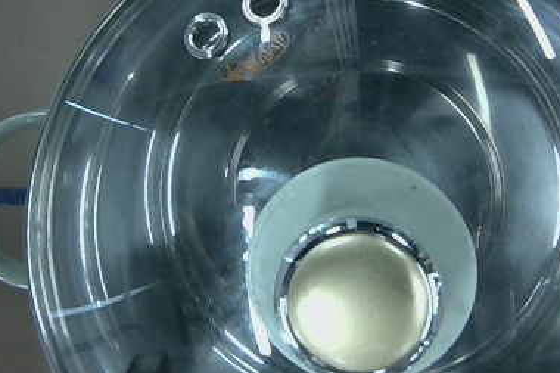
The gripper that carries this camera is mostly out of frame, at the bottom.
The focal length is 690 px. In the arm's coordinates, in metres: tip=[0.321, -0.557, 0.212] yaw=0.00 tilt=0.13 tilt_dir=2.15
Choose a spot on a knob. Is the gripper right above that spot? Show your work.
Knob: pixel (363, 307)
Going straight down, the gripper lands at: (375, 339)
Offset right in the picture ≈ -0.003 m
Offset up in the picture ≈ 0.009 m
Picture right, in the arm's axes = (cos(yaw), sin(yaw)) = (cos(0.00), sin(0.00)) = (1.000, 0.000)
Picture up, in the arm's axes = (-sin(yaw), cos(yaw)) = (0.000, 1.000)
Move = offset right × picture right + offset up × picture up = -0.003 × (1.000, 0.000) + 0.009 × (0.000, 1.000) = (-0.003, 0.009) m
Target = tip + move = (0.321, -0.557) + (-0.003, 0.009) = (0.318, -0.548) m
Length of the move = √((-0.003)² + 0.009²) = 0.009 m
Lined up (within 0.02 m)? 0.009 < 0.02, so yes
